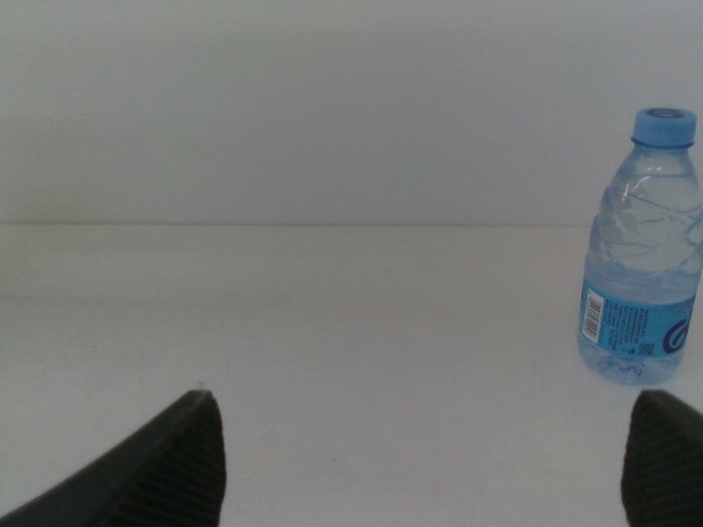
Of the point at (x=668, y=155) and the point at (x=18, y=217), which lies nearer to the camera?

Going with the point at (x=668, y=155).

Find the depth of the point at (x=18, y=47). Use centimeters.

Roughly 61.9 cm.

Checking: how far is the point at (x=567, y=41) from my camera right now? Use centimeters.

Roughly 55.1 cm.

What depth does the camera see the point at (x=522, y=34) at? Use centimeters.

Estimated at 55.3 cm.

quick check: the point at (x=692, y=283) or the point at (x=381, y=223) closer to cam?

The point at (x=692, y=283) is nearer the lens.

